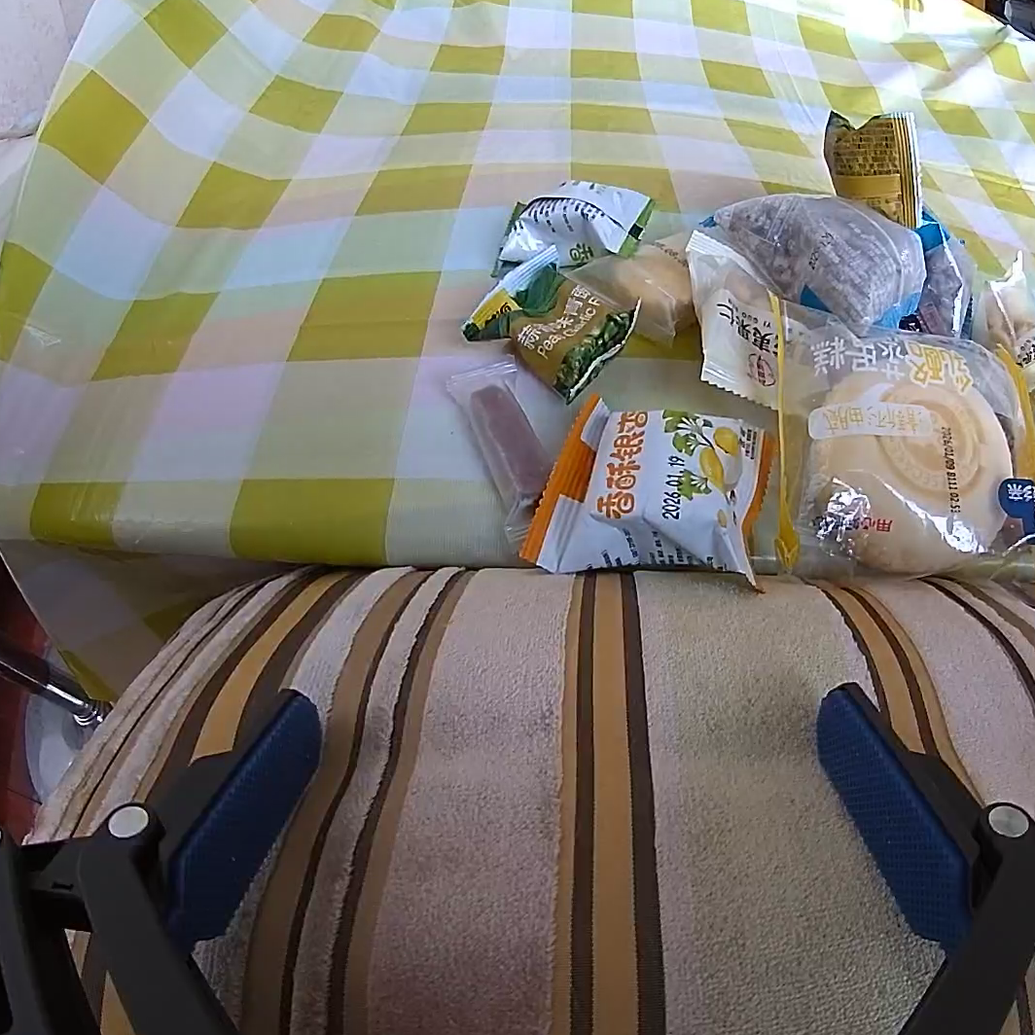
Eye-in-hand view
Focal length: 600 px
Query: How far is the yellow packet at column 874, row 159 from me, looking through this camera? Report lengths in cm. Roughly is fine.
Result: 18cm
Query: Which one is closer to the lens, the orange-and-white packet at column 656, row 494 or the striped cushion at column 568, row 805, in this image?
Result: the striped cushion
Query: Do you know how wide the orange-and-white packet at column 656, row 494 is? Report lengths in cm. Roughly is fine.
Result: 6cm
